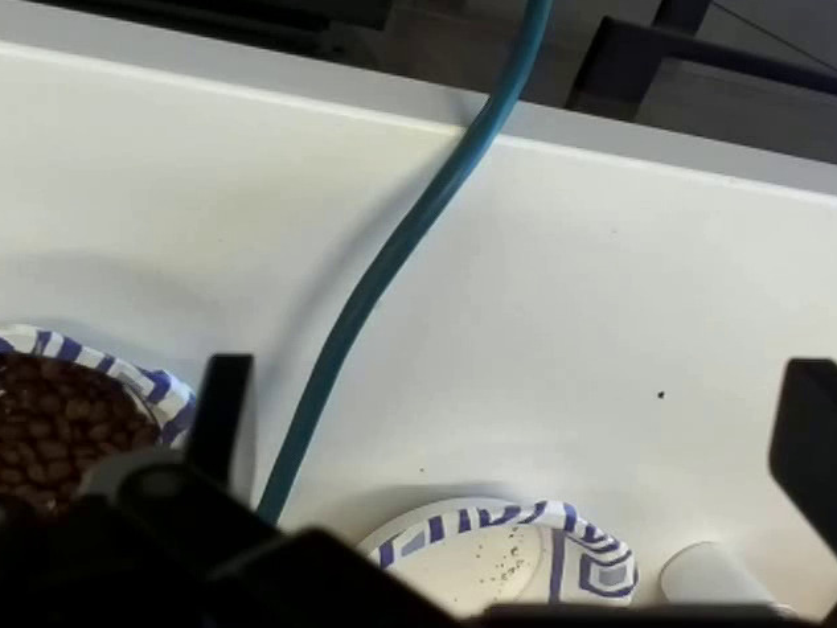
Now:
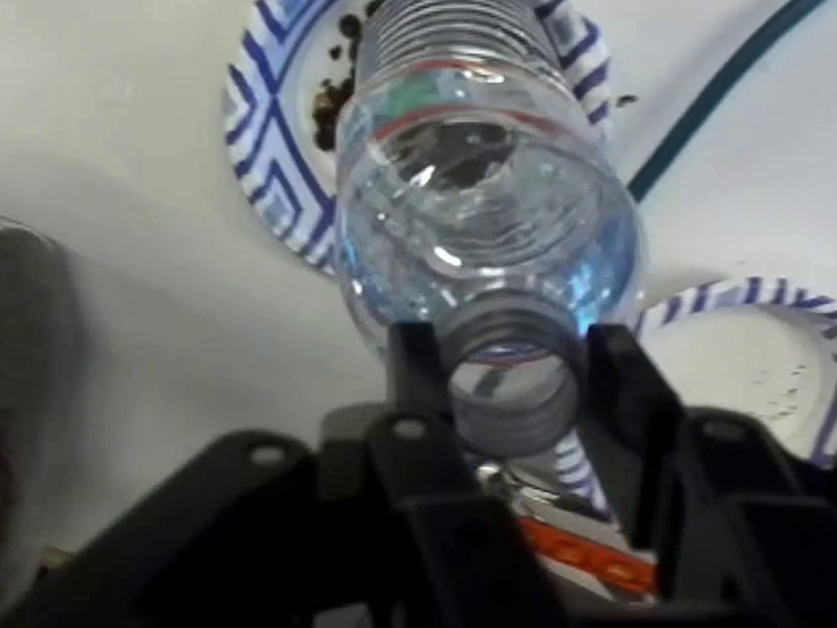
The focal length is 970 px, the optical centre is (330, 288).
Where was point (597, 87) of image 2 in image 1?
[185, 430]
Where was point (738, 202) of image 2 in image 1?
[400, 423]
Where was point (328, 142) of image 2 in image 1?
out of view
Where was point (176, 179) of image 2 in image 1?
out of view
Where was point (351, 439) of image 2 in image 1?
on the gripper
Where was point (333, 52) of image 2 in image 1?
out of view
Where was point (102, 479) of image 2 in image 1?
out of view
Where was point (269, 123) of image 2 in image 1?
out of view
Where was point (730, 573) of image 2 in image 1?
on the gripper
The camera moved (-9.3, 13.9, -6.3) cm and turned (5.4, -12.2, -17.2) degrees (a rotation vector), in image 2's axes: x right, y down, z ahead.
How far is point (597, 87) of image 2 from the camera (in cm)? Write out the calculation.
In image 1: (185, 430)
Lens distortion: small
Without the rotation = (185, 430) rotated by (-5.4, 12.2, 17.2) degrees = (340, 502)
Disparity in y = 502 - 87 = 415 px
Pixels from centre = 502 - 288 = 214 px
Depth = (focal length * move down - pixels from centre * move ahead) / disparity = (970 * 13.9 - 214 * (-6.3)) / 415 = (13483 - (-1348.2)) / 415 = 14831.2 / 415 = 35.7 cm
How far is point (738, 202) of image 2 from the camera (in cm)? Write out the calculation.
In image 1: (400, 423)
Lens distortion: small
Without the rotation = (400, 423) rotated by (-5.4, 12.2, 17.2) degrees = (554, 571)
Disparity in y = 571 - 202 = 369 px
Pixels from centre = 571 - 288 = 283 px
Depth = (focal length * move down - pixels from centre * move ahead) / disparity = (970 * 13.9 - 283 * (-6.3)) / 369 = (13483 - (-1782.9)) / 369 = 15265.9 / 369 = 41.4 cm
